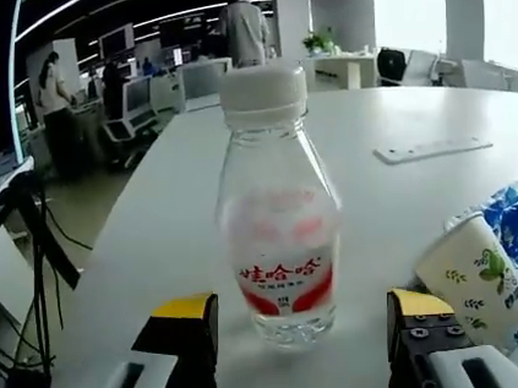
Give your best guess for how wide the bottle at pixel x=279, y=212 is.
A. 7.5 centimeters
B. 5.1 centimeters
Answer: B. 5.1 centimeters
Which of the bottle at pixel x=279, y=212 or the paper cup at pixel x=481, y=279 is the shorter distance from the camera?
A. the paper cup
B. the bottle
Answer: B. the bottle
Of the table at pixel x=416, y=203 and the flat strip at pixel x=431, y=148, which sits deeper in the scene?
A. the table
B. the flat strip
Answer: B. the flat strip
